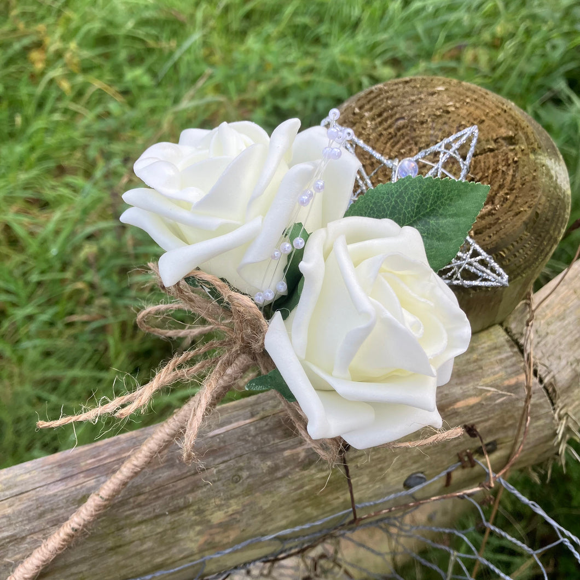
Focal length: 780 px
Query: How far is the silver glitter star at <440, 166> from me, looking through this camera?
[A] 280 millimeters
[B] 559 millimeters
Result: A
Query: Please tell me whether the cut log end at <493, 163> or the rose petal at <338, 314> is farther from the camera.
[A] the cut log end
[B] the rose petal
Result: A
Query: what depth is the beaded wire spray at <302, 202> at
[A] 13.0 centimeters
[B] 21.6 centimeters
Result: B
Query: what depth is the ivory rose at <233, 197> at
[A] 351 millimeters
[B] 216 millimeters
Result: B
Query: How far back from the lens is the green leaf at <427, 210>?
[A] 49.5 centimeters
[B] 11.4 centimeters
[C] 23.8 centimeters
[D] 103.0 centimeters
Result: C
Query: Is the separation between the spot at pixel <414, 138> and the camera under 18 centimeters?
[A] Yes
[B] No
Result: B
